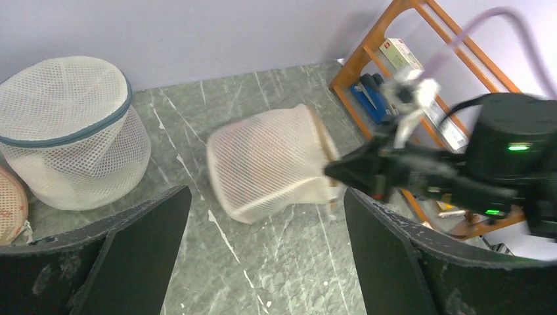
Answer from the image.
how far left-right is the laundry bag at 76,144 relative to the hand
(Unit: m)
0.225 m left, more or less.
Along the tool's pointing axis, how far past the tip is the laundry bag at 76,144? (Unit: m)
0.133 m or so.
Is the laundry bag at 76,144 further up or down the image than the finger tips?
In the image, the laundry bag at 76,144 appears further up.
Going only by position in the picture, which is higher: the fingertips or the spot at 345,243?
In the picture, the fingertips appear higher than the spot at 345,243.
